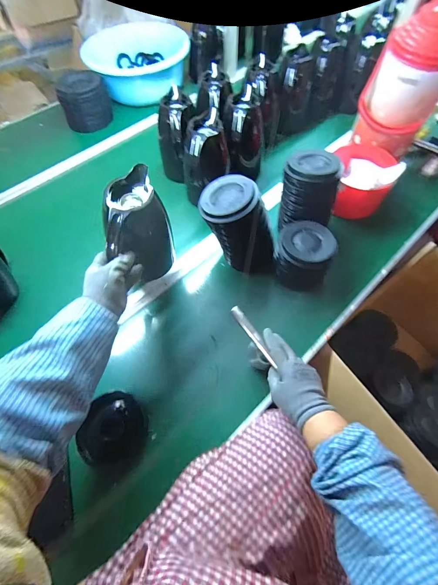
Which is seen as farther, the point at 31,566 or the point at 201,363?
the point at 201,363

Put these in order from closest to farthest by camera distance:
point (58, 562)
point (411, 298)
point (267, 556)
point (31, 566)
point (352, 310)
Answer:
point (31, 566) < point (267, 556) < point (58, 562) < point (352, 310) < point (411, 298)

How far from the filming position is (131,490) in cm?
45.8

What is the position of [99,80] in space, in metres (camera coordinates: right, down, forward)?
(-0.394, -0.696, 0.904)

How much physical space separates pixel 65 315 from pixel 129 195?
0.742ft

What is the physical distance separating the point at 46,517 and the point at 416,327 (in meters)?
1.061

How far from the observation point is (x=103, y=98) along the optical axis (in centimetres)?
94.1

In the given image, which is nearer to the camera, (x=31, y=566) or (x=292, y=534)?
(x=31, y=566)

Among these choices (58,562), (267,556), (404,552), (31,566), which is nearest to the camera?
(31,566)

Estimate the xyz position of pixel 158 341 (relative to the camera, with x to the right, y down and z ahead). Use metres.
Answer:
(-0.129, 0.103, 0.586)

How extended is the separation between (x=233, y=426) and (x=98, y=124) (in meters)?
1.078

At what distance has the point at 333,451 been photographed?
33.7cm

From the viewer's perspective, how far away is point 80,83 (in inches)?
34.89

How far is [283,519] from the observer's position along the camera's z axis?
0.381 m

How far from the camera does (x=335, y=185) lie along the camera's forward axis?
23.38 inches

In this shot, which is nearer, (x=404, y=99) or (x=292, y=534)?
(x=292, y=534)

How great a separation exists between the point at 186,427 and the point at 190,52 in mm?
1234

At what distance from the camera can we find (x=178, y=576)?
0.774 feet

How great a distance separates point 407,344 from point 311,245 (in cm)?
62.0

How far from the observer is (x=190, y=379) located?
54.9 cm

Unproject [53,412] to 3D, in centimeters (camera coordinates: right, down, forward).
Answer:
(-19.0, 13.7, 31.5)

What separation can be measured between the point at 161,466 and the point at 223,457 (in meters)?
0.119

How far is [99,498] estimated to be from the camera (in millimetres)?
450
